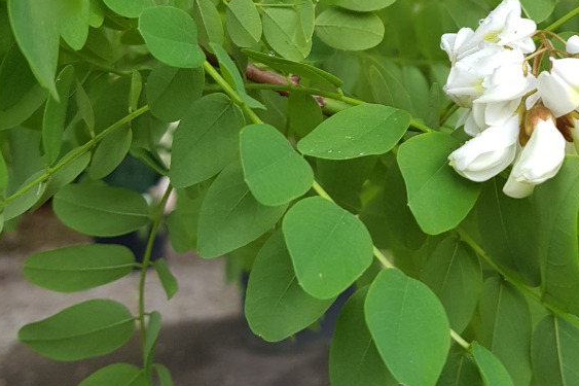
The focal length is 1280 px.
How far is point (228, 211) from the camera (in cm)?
26.7
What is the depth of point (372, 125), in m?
0.264
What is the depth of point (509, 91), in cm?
25.4
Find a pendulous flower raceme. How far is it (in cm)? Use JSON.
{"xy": [544, 99], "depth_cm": 25.6}
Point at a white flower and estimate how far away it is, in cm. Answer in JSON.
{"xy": [493, 32], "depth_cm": 27.7}
